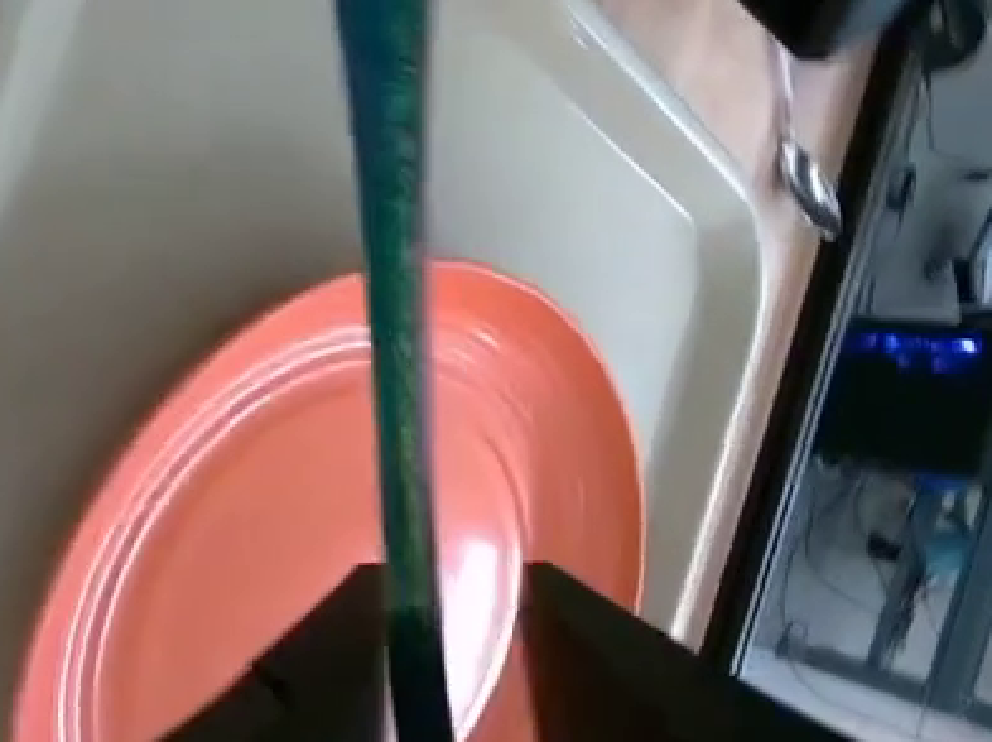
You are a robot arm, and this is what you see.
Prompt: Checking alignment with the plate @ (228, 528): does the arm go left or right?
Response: left

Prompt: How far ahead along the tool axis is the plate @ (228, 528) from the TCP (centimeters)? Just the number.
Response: 13.2

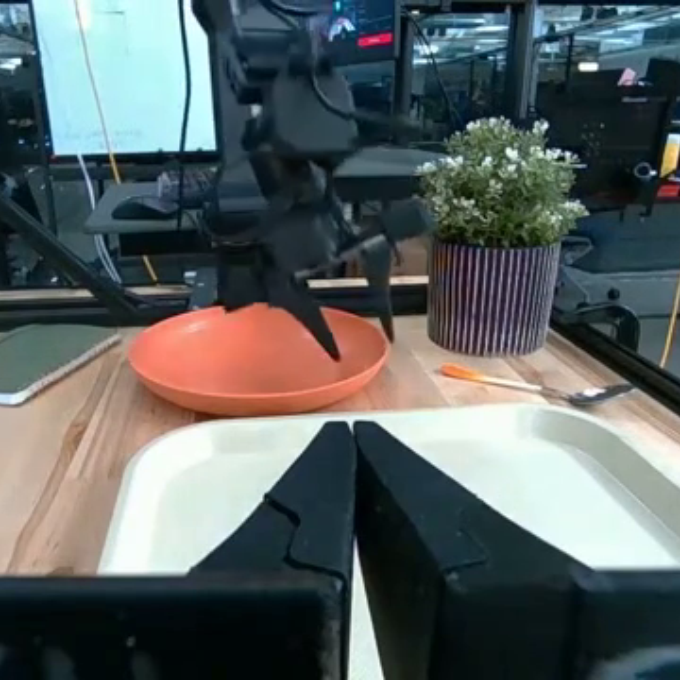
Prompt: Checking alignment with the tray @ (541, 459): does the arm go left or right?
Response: right

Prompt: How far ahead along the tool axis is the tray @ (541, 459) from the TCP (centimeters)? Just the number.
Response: 31.6

